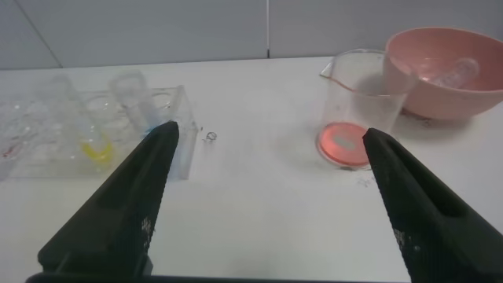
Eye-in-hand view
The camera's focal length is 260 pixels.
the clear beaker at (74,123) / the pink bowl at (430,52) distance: 46.7 cm
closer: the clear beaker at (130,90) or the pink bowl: the clear beaker
